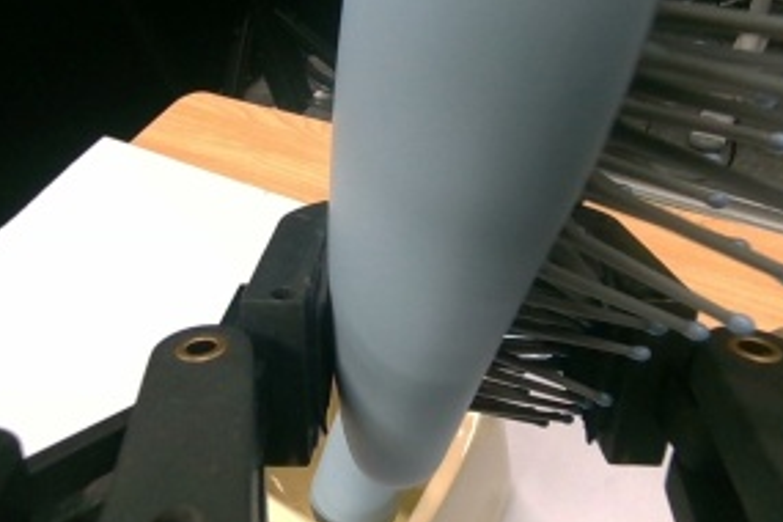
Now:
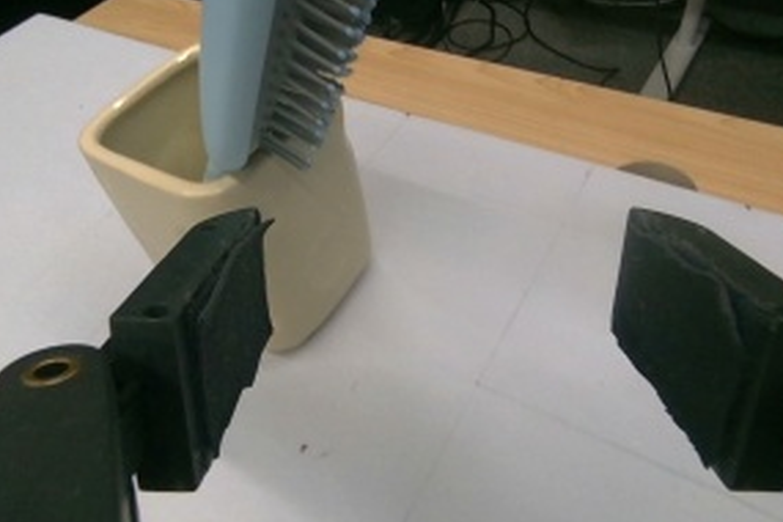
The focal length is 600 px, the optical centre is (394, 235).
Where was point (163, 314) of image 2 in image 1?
on the gripper
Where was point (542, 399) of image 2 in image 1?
out of view
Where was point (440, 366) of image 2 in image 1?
out of view
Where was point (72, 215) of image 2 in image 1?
hidden
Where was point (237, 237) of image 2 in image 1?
on the gripper
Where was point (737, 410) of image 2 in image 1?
on the gripper
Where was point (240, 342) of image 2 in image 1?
on the gripper
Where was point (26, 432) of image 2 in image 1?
on the gripper
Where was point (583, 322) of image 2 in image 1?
out of view
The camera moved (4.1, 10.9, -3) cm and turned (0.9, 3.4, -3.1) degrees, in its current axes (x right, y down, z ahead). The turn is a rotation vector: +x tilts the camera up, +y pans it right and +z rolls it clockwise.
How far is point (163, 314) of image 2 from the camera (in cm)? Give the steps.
Match in image 1: it moves with the camera, so can't triangulate
Estimated depth ≈ 7.1 cm
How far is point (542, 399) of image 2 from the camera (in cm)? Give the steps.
Match in image 1: out of view, so can't triangulate
Estimated depth ≈ 24.5 cm
